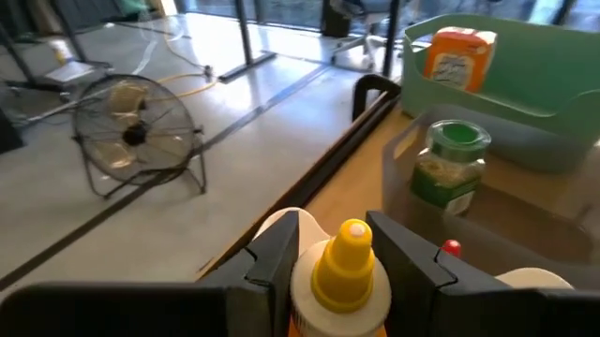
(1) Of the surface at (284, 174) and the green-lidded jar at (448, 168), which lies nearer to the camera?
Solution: Should be the green-lidded jar at (448, 168).
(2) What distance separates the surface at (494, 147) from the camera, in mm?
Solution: I'd say 348 mm.
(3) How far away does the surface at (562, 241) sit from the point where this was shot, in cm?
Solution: Maybe 29.1 cm.
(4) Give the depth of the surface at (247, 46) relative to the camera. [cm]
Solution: Somewhere near 285.9 cm.
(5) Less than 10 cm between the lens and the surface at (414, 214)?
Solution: No.
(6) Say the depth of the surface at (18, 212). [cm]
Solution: Somewhere near 151.3 cm.
